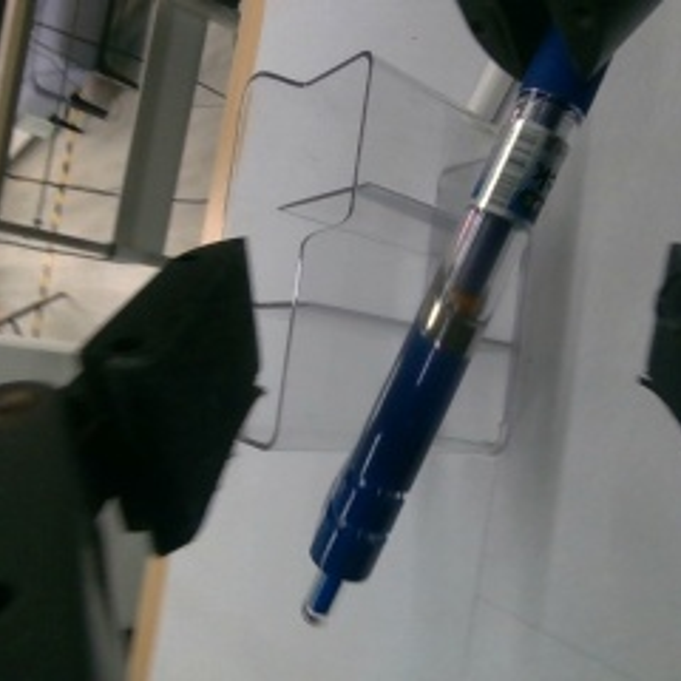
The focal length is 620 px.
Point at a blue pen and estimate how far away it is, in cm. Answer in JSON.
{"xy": [375, 480], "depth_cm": 10.2}
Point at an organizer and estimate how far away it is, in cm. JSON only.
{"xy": [361, 151], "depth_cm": 19.1}
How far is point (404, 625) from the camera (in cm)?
27.2
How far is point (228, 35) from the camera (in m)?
2.21
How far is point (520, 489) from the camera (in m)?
0.23
